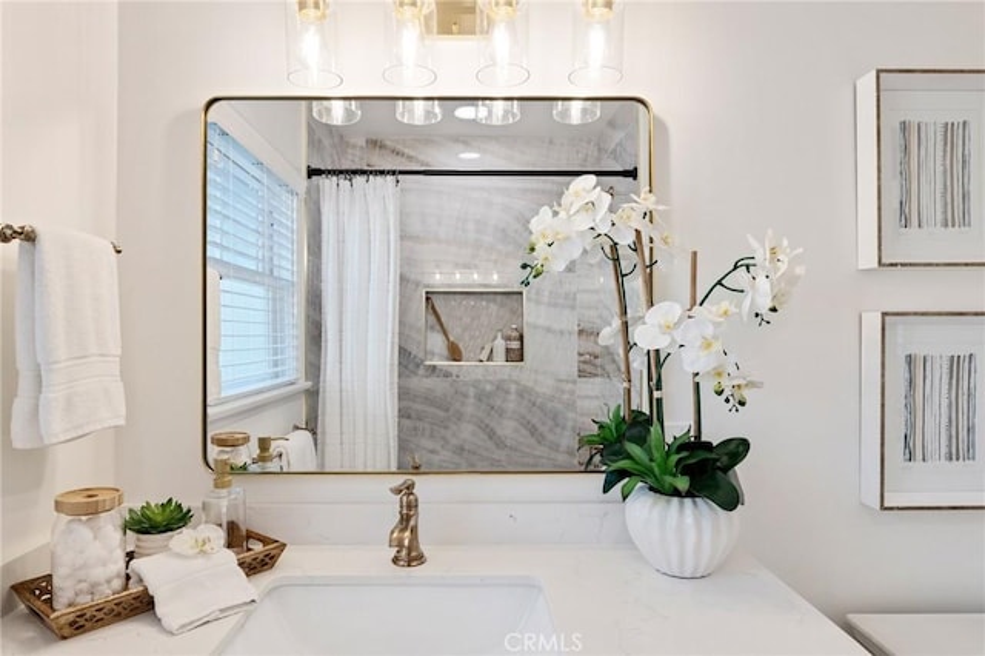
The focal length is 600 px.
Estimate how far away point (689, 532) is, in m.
1.106
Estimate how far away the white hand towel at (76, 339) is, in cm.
100.0
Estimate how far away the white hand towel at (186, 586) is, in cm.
100.0
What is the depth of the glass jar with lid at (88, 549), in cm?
95.4
